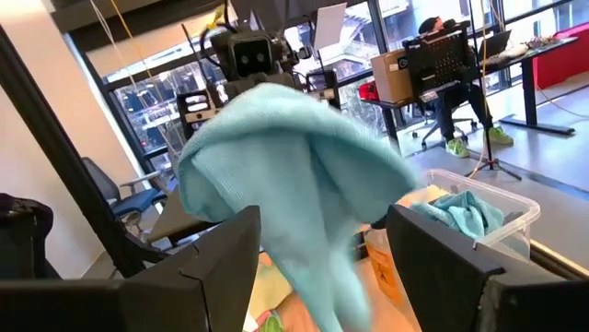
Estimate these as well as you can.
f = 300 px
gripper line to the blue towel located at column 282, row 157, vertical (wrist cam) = up: 0.7 cm
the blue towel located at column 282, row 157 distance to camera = 15.1 cm
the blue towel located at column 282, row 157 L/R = left
